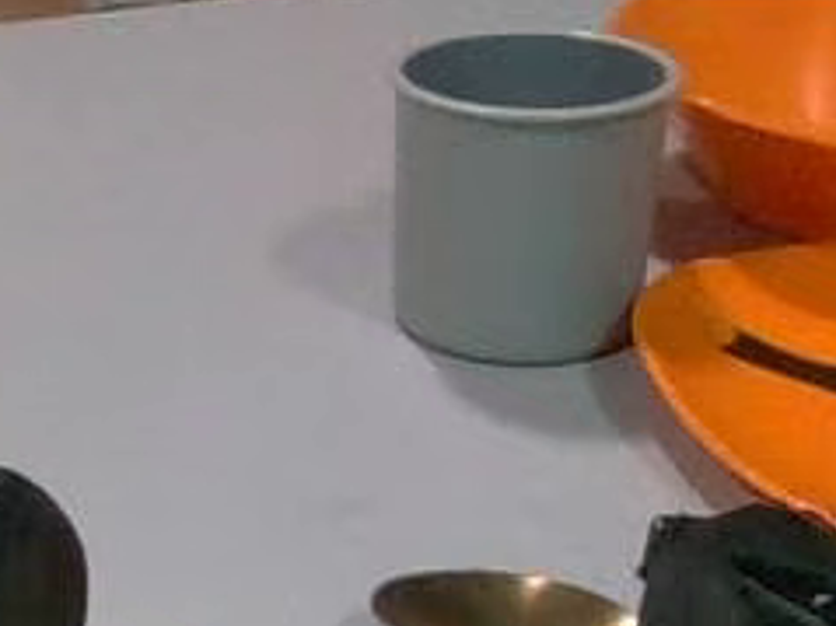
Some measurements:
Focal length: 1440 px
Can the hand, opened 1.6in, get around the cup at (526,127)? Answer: no
